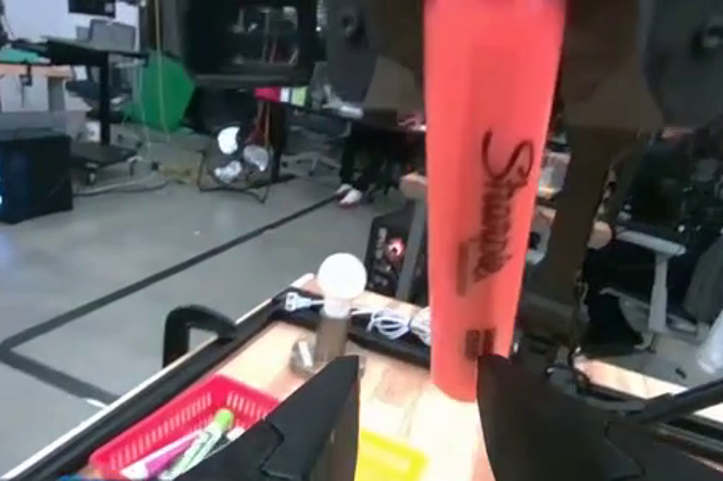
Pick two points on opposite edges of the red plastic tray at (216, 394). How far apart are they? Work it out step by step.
Real size: about 15.6 cm
Edge pixels: (89, 459), (257, 390)
Size in pixels = sqrt((257 - 89)^2 + (459 - 390)^2) = 182 px
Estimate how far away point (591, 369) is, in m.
0.774
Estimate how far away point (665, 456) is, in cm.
6.4
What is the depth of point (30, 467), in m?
0.419
